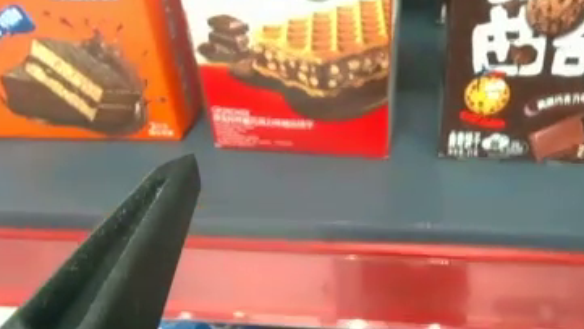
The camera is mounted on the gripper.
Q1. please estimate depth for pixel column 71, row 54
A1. Estimated at 27.4 cm.

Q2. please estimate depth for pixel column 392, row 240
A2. Estimated at 23.0 cm.

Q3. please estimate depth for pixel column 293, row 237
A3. Estimated at 23.8 cm.

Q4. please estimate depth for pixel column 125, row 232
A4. Estimated at 10.3 cm.

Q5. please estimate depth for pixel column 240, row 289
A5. Estimated at 24.2 cm.

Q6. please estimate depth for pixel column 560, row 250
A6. Estimated at 21.5 cm.

